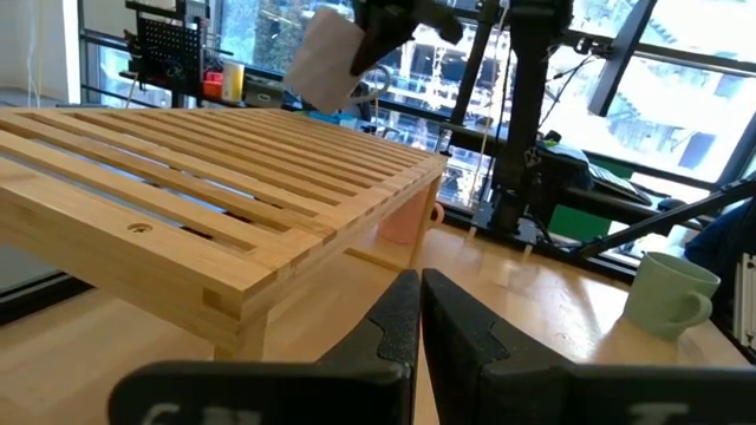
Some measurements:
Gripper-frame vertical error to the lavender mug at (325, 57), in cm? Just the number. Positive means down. -7.8
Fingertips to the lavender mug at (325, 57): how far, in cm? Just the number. 39.1
